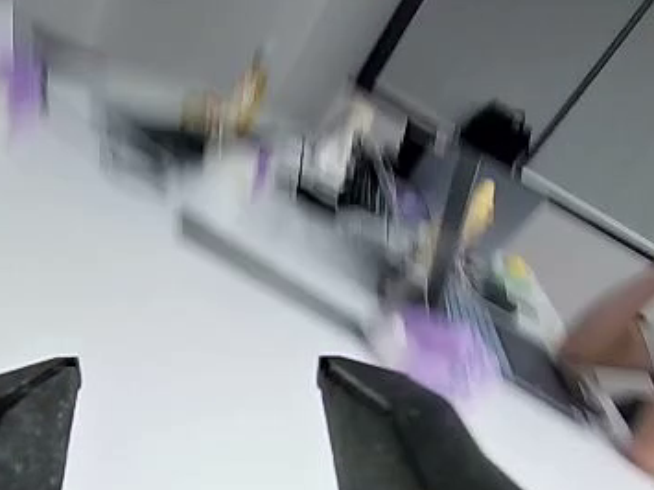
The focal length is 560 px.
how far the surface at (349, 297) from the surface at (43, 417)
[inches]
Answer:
22.0 inches
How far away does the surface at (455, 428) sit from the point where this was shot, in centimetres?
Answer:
7.0 centimetres
